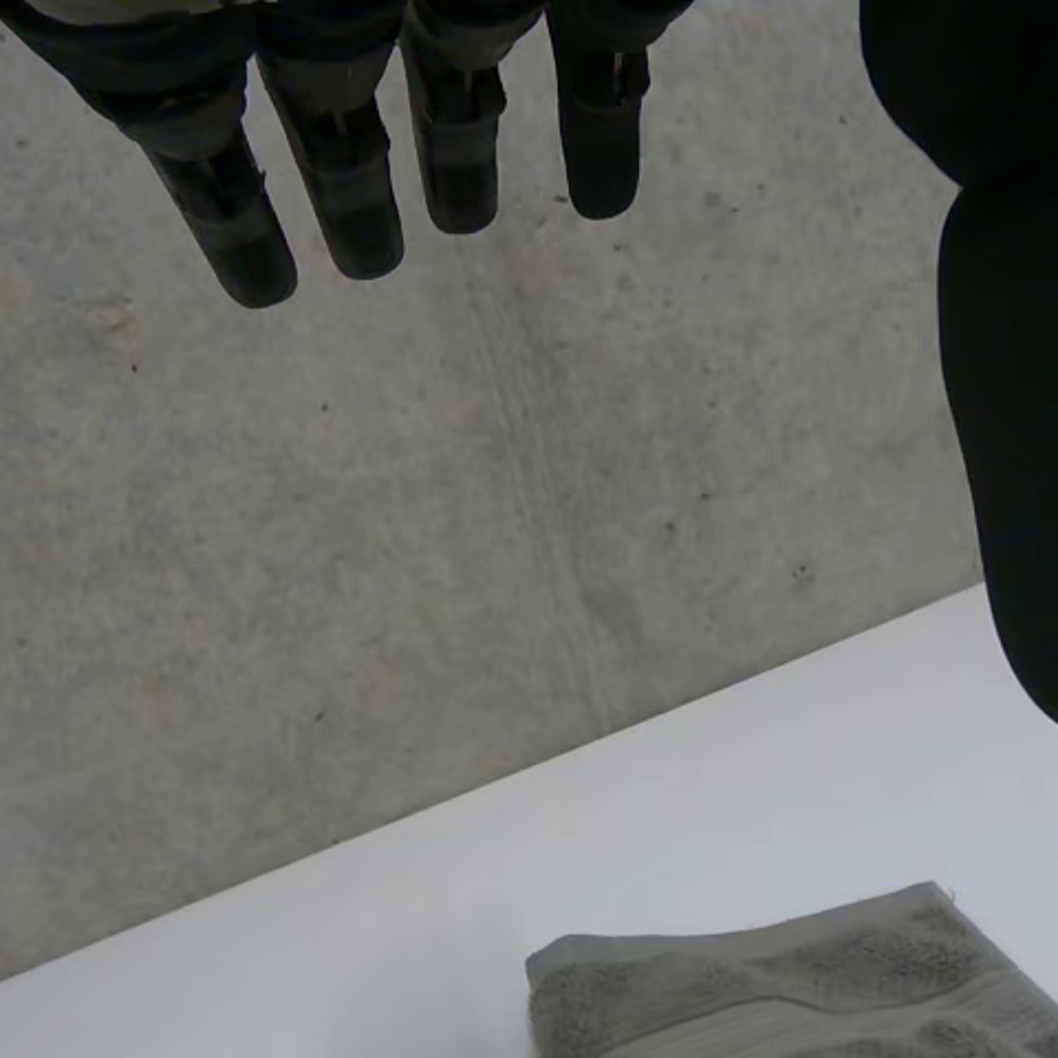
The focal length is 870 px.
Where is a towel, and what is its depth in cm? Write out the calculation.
Pixel: (891, 975)
Edges: (527, 970), (1019, 970)
Size in pixels = 1019 − 527 = 492 px
Actual size ≈ 24.9 cm
Distance = focal length × actual size / size in pixels = 870 × 24.9 / 492 = 44.0 cm
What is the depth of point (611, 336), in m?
0.688
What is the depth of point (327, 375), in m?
0.618
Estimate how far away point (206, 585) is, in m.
0.607
